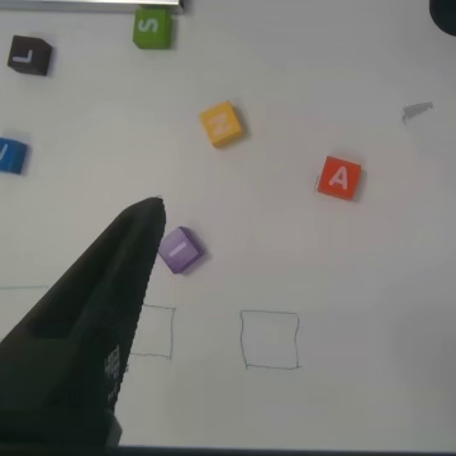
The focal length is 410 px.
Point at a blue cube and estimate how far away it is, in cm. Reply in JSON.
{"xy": [5, 151], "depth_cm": 36.9}
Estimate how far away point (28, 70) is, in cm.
37.8
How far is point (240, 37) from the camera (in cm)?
37.4
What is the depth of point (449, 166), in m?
0.351
